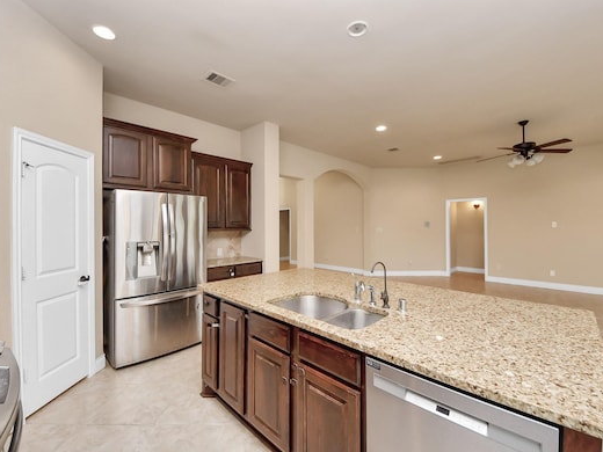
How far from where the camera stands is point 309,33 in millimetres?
2302

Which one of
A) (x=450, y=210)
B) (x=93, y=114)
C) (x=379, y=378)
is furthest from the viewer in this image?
(x=450, y=210)

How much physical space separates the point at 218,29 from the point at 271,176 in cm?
220

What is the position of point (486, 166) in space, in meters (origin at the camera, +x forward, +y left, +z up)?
(6.64, -4.44, 1.43)

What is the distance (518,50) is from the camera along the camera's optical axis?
2.47 m

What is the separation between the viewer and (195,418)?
2.12 metres

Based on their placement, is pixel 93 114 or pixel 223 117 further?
pixel 223 117

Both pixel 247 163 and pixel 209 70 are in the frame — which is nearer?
pixel 209 70

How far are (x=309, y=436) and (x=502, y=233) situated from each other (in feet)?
22.7

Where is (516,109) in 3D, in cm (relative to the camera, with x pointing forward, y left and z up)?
(372, -290, 157)

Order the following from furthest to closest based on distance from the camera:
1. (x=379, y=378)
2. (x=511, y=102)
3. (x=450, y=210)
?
(x=450, y=210) > (x=511, y=102) > (x=379, y=378)

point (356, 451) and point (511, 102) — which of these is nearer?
point (356, 451)

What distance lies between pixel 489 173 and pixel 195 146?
6497mm

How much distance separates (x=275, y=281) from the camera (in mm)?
2521

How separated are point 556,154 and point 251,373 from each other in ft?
23.8

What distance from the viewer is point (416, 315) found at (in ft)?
5.14

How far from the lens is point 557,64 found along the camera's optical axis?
268cm

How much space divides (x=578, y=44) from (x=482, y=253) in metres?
6.50

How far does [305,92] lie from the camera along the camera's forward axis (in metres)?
3.32

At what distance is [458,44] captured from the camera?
94.8 inches

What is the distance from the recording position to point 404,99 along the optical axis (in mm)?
3455

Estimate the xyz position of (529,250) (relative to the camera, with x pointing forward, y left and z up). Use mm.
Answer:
(6116, -5069, -549)

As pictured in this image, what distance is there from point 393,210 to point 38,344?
7119 mm
